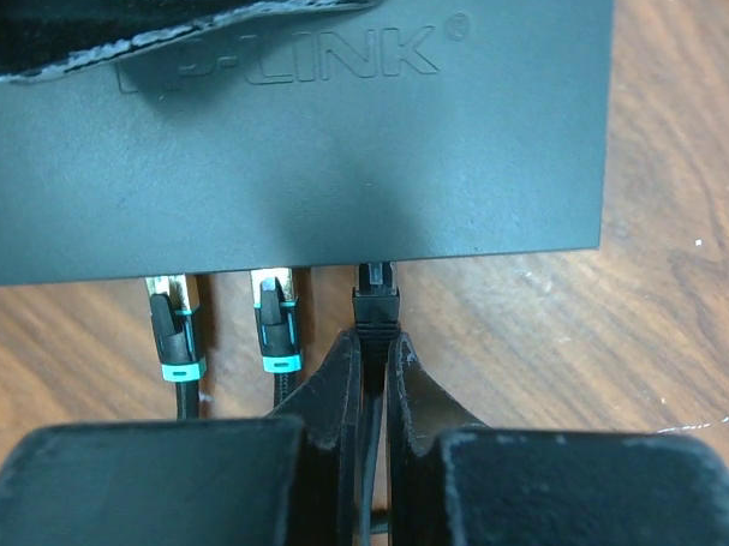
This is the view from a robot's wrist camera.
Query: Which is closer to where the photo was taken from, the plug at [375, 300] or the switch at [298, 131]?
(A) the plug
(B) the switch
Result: B
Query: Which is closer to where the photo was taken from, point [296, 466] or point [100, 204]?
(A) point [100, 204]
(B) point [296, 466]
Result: B
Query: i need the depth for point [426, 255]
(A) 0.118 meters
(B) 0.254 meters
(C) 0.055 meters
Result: A
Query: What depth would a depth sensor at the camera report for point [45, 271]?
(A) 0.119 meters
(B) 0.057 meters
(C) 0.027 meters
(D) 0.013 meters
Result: A
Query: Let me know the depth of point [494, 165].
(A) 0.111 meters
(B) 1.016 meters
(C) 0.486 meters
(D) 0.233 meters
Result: A
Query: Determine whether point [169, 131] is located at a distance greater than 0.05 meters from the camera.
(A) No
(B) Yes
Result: B
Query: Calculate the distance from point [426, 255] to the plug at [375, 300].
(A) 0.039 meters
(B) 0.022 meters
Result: B
